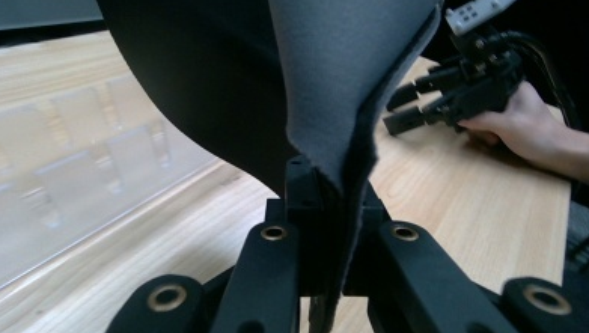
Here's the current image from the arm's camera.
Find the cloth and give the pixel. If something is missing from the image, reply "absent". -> x=323, y=80
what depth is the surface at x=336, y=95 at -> 6.1 centimeters
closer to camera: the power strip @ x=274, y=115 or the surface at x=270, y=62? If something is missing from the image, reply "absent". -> absent
